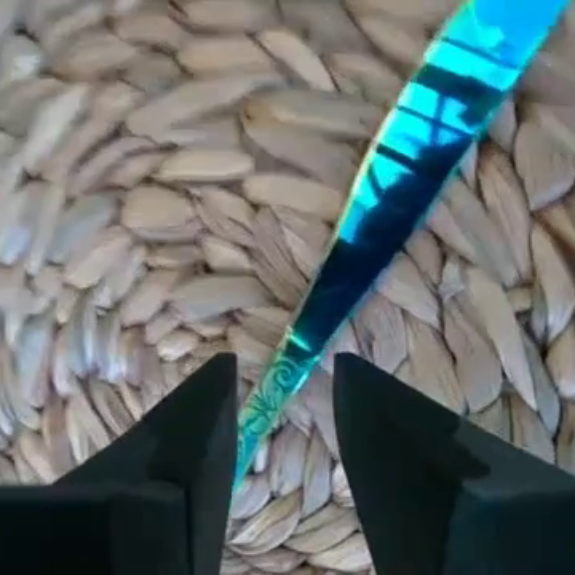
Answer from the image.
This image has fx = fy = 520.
Query: Along the gripper's pointing direction, how far is the fingertip plane from the iridescent teal utensil handle at (479, 53)? (Unit: m) Number only.
Result: 0.03
Query: In the tool frame, what's the up-or-down component of the offset to the iridescent teal utensil handle at (479, 53) from the tool axis? (Unit: m) Number only. Positive means up.
Result: +0.06
Query: Right or left: which way to slide the gripper toward the iridescent teal utensil handle at (479, 53)?
Result: right
